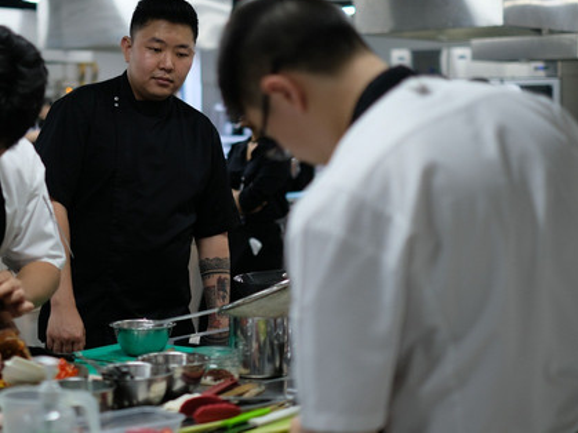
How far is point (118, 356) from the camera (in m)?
2.21
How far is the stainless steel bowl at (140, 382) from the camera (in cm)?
176.4
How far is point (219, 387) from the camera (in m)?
1.89
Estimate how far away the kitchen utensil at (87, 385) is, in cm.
174.1
